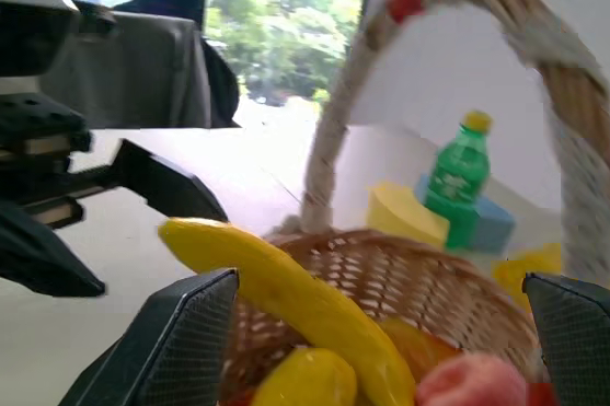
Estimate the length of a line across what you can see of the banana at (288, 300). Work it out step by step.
Real size ≈ 14.2 cm
Opposite edges: (193, 219), (413, 405)
Size in pixels = √((413 - 193)² + (405 - 219)²) = 288 px
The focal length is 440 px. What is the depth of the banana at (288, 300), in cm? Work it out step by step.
Distance = focal length · real size / size in pixels = 440 · 14.2 / 288 = 21.7 cm
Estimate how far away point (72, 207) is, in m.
0.219
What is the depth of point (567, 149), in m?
0.118
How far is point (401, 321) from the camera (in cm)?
31.4
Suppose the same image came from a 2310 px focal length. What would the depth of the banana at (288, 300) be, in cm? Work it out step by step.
Distance = focal length · real size / size in pixels = 2310 · 14.2 / 288 = 113.9 cm
